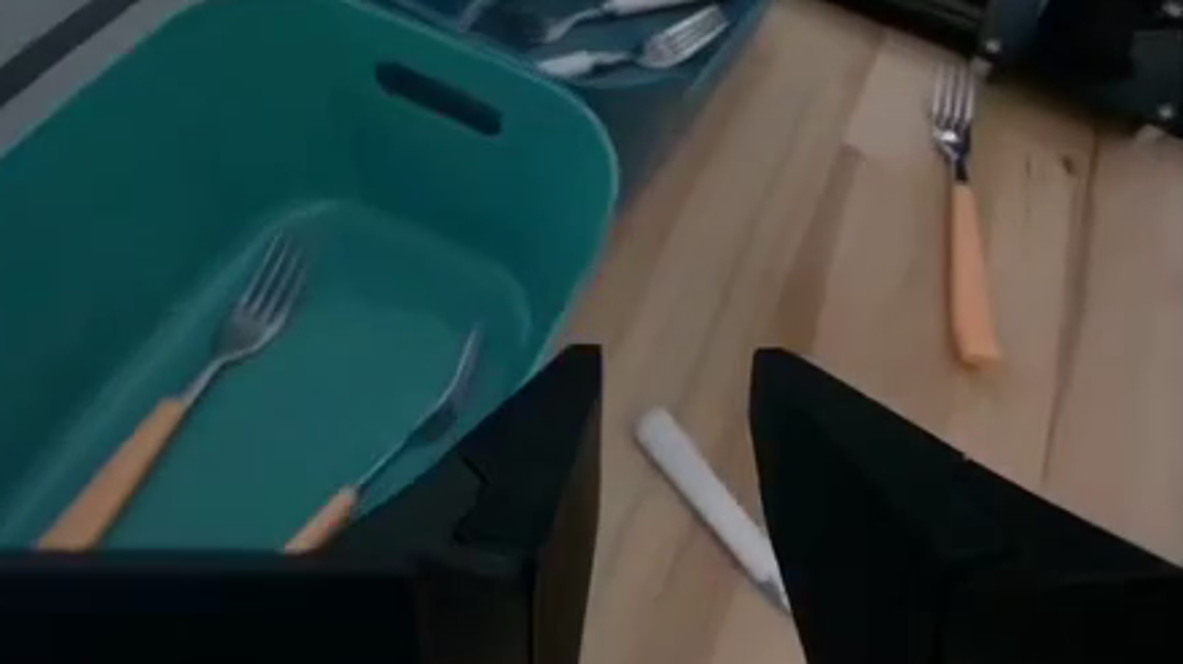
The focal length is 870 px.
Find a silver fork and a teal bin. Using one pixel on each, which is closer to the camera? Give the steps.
Silver fork: at (681, 38), depth: about 51.3 cm
Teal bin: at (299, 119), depth: about 38.4 cm
Comparison: 38.4 < 51.3
Closer to the camera: teal bin
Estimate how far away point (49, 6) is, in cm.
162.4
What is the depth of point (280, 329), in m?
0.383
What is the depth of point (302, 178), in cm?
40.8
